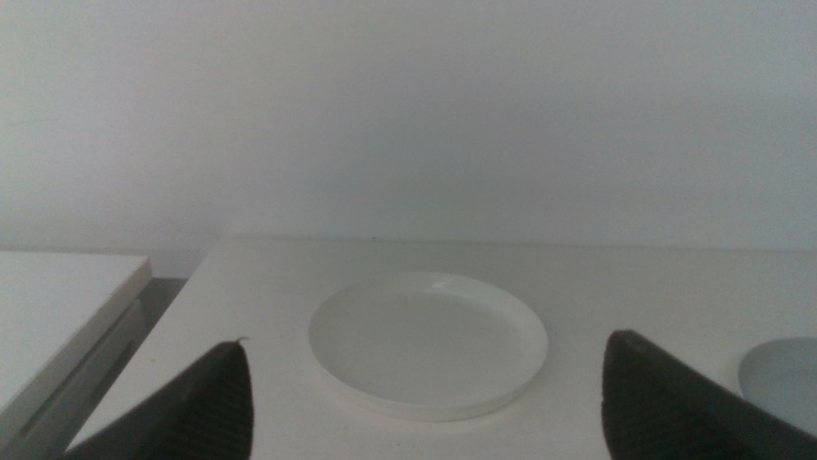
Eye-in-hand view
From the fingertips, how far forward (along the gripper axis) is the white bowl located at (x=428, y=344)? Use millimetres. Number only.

310

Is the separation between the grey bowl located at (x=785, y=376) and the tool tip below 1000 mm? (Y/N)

Y.

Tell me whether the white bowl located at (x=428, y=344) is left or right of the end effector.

right

